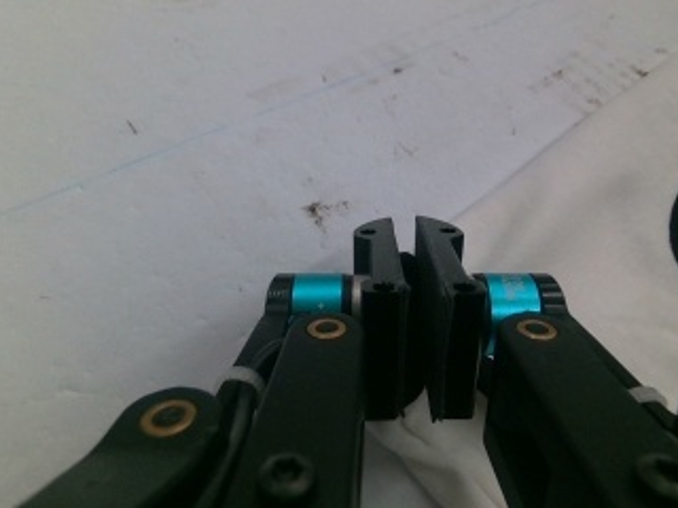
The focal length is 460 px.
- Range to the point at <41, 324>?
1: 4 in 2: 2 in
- 1
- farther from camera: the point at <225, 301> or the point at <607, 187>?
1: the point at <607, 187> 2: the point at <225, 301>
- 1
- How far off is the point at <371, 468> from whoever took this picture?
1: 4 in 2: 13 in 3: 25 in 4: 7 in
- 1
